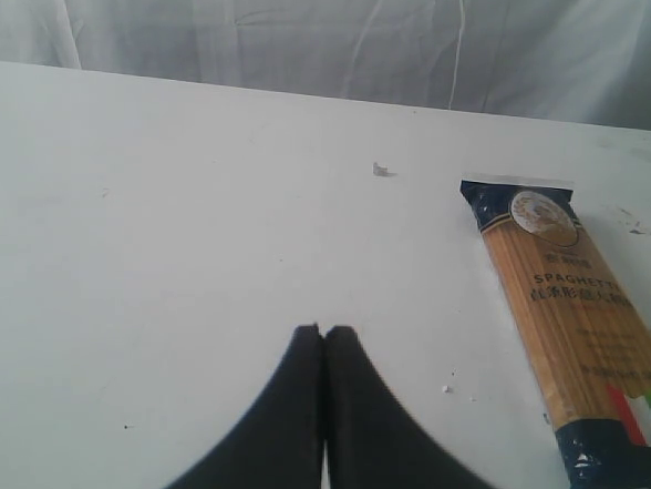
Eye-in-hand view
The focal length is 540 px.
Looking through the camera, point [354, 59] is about seven hundred sixty-six millimetres away.
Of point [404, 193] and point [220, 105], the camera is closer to point [404, 193].
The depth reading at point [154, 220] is four hundred forty-seven millimetres.
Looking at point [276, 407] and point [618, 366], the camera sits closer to point [276, 407].
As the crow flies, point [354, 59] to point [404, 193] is three hundred thirty-four millimetres.
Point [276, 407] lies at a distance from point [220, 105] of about six hundred seven millimetres.
